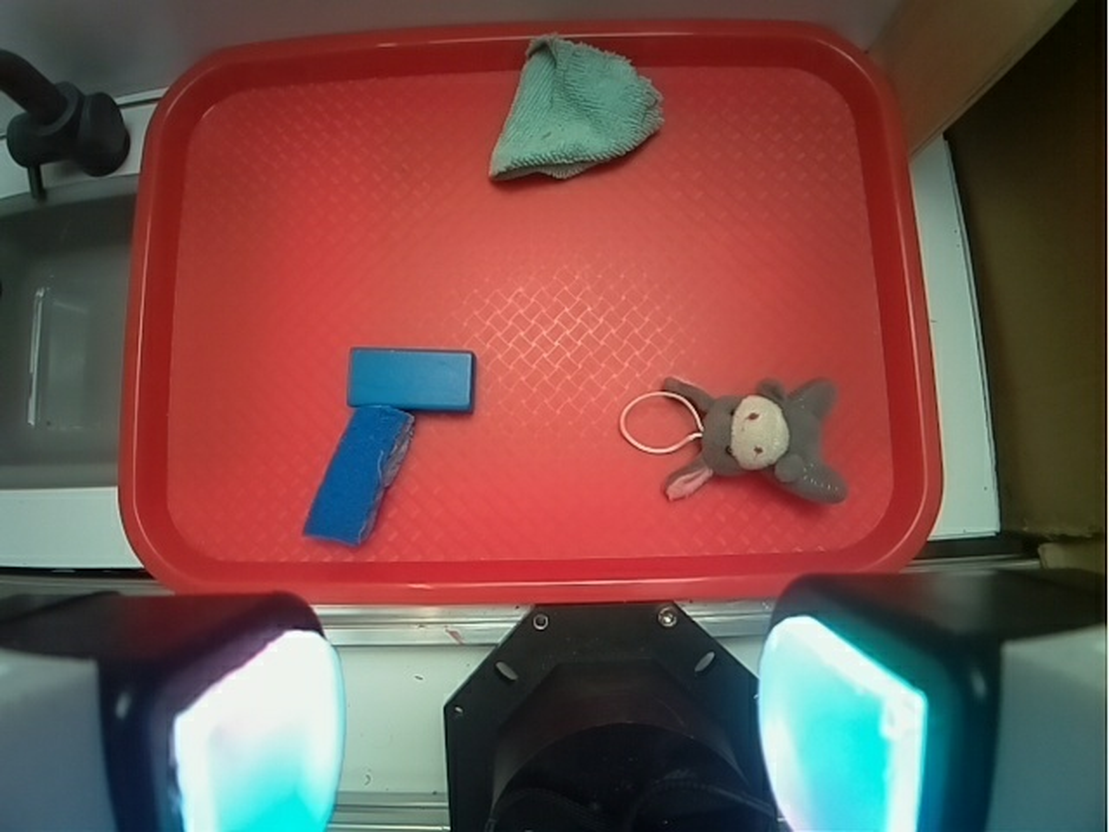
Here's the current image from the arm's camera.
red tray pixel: (191, 314)
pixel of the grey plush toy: (761, 437)
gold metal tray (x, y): No gold metal tray in this image
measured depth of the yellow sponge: Yellow sponge not found
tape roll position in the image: No tape roll in this image
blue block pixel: (413, 380)
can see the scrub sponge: Yes
